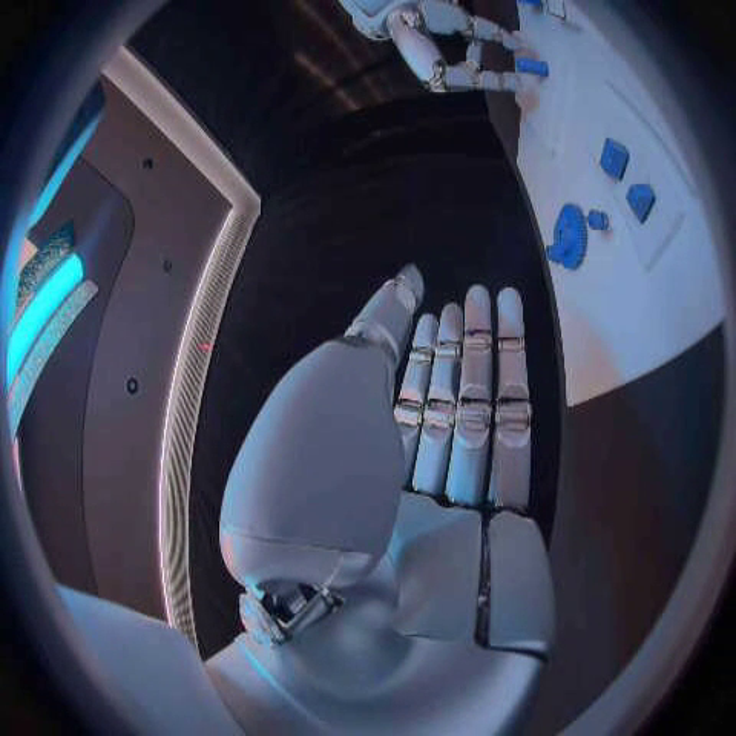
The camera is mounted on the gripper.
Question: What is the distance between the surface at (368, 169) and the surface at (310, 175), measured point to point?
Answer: 0.61m

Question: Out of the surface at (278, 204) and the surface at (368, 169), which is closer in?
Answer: The surface at (368, 169)

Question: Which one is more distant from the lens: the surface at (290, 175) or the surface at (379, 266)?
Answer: The surface at (290, 175)

